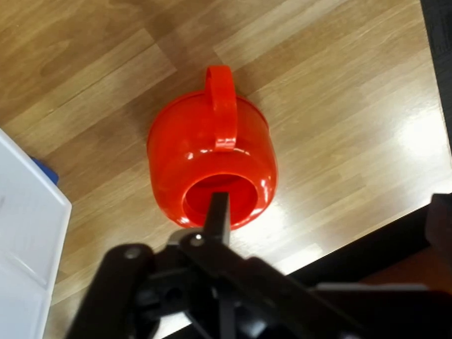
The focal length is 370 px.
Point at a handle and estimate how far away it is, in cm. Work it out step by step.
Position in the image: (219, 81)
Edges: (216, 65), (229, 150)
Size in the image = sqrt((229 - 216)**2 + (150 - 65)**2) = 86 px
Physical size ~ 6.1 cm
Depth = focal length * physical size / size in the image = 370 * 6.1 / 86 = 26.2 cm
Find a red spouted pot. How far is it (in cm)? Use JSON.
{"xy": [210, 148], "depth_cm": 26.8}
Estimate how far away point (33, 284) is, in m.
0.23
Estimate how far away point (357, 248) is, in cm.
204.7
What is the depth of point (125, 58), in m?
0.29
